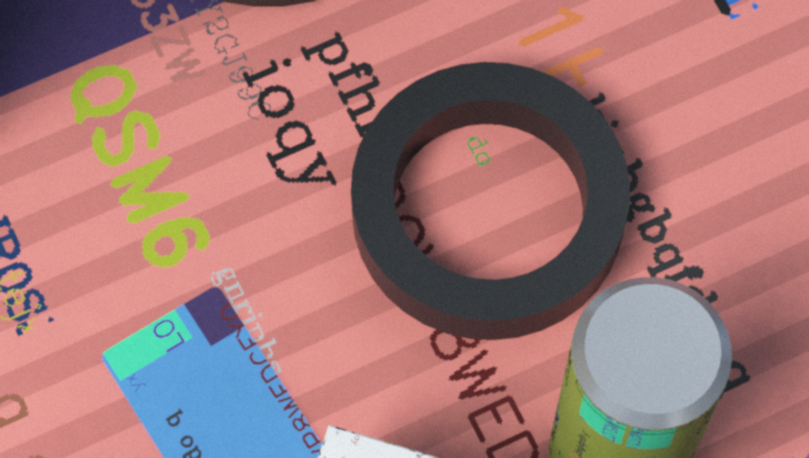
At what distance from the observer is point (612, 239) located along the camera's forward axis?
0.871 m

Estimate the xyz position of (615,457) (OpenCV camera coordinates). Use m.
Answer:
(0.073, 0.079, 0.772)

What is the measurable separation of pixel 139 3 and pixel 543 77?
0.173m

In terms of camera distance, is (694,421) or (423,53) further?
(423,53)

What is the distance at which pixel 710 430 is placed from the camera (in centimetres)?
86.8

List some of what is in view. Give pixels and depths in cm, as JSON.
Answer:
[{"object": "can", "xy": [641, 373], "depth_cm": 73.6}]

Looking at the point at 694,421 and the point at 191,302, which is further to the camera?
the point at 191,302

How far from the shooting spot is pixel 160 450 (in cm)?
86.4

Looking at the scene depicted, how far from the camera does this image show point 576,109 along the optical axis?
89.1cm

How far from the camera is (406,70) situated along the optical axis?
0.924 meters

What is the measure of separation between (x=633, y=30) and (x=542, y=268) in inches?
4.88

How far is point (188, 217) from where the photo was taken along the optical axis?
900 mm

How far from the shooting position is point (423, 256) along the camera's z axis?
869 millimetres

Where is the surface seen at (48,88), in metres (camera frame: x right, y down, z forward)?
(-0.146, -0.058, 0.921)

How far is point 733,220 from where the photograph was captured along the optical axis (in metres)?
0.900

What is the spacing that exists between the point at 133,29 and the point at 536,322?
0.211 m

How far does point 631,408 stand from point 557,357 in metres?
0.148

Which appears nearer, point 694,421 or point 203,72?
point 694,421
